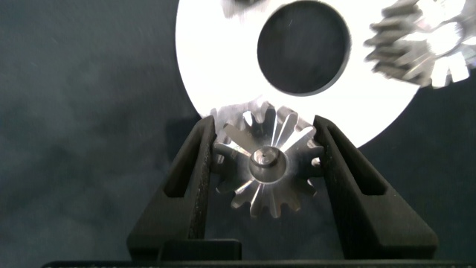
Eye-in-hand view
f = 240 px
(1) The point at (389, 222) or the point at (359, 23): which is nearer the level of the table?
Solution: The point at (359, 23)
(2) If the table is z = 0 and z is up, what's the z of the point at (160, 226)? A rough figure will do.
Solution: Roughly 90 millimeters
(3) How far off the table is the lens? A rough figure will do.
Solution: Roughly 143 millimeters
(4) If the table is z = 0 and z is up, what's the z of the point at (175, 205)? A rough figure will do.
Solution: Roughly 83 millimeters
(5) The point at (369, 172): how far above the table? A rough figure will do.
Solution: Roughly 68 millimeters
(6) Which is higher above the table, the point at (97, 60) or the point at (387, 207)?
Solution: The point at (387, 207)
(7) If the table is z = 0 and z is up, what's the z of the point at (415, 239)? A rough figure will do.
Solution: Roughly 94 millimeters
